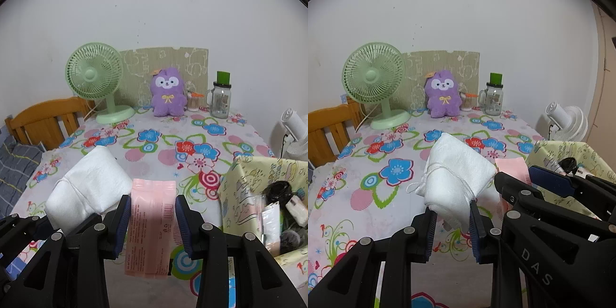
more remote of the green fan @ 373,78 and point 492,212 - the green fan @ 373,78
range the green fan @ 373,78 to point 454,168 - 41.5 centimetres
farther one between point 355,162 and point 507,48 - point 507,48
depth to point 519,193 - 8.4 centimetres
deeper of point 554,213 and point 506,98 - point 506,98
point 454,168 depth from viewpoint - 11.2 centimetres
distance between point 519,193 and point 507,48 - 76.2 centimetres
